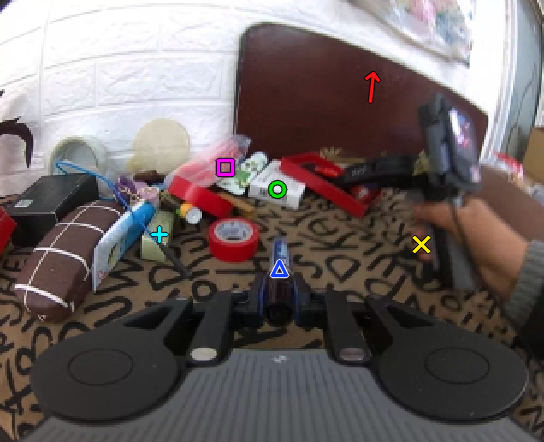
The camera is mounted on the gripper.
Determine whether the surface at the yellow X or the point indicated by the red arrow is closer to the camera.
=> the surface at the yellow X
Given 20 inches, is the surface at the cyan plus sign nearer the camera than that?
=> yes
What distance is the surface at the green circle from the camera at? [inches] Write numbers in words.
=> thirteen inches
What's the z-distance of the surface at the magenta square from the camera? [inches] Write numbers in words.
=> twelve inches
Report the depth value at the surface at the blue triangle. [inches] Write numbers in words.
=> five inches
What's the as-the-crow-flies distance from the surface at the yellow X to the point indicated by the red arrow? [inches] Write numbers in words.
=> thirteen inches
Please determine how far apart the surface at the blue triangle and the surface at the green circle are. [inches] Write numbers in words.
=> eight inches
